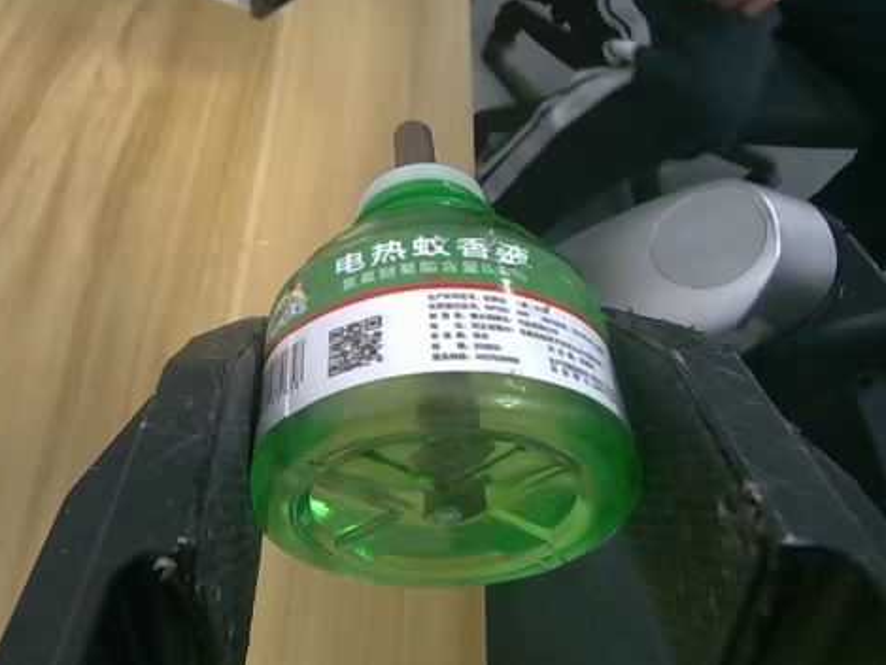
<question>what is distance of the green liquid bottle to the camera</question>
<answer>The green liquid bottle sits about 6.8 cm away.</answer>
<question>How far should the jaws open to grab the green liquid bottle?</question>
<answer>About 4.5 cm, judging by the image.</answer>
